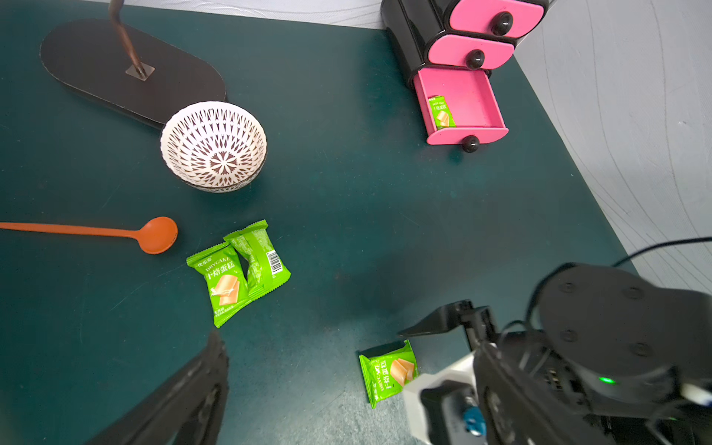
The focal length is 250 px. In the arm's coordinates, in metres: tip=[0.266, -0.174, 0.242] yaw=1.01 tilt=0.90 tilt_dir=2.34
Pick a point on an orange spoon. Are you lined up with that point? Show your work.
Orange spoon: pixel (115, 233)
Going straight down, the gripper lands at: (298, 336)
Gap right in the picture ≈ -0.212 m
Gap up in the picture ≈ 0.102 m
Picture right, in the arm's axes = (cos(yaw), sin(yaw)) = (cos(1.01), sin(1.01)) = (0.532, 0.847)
Picture up, in the arm's axes = (-sin(yaw), cos(yaw)) = (-0.847, 0.532)
Move = gap right * picture right + gap up * picture up = -0.212 * (0.532, 0.847) + 0.102 * (-0.847, 0.532) = (-0.199, -0.125) m
Goal = tip + move = (0.266, -0.174) + (-0.199, -0.125) = (0.067, -0.299) m
Distance to move = sqrt((-0.199)^2 + (-0.125)^2) = 0.235 m
Lined up (within 0.02 m)? 0.235 >= 0.02, so no
